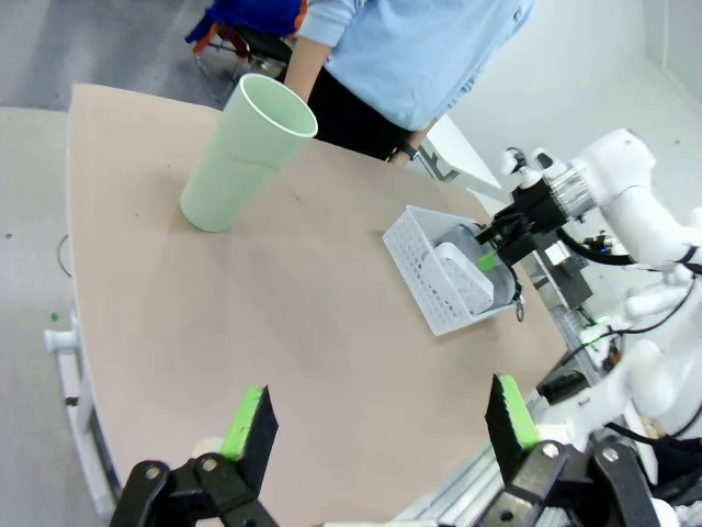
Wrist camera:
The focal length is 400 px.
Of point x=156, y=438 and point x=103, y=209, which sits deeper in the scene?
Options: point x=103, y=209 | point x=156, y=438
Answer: point x=103, y=209
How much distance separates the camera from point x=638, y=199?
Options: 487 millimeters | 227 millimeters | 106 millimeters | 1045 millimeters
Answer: 487 millimeters
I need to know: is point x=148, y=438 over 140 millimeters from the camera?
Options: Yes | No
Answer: Yes
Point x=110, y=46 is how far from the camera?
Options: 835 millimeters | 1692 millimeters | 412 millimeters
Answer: 1692 millimeters
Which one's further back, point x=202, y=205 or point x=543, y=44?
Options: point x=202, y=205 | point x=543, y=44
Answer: point x=543, y=44
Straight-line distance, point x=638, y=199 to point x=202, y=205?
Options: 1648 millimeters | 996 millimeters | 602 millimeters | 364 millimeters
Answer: 602 millimeters
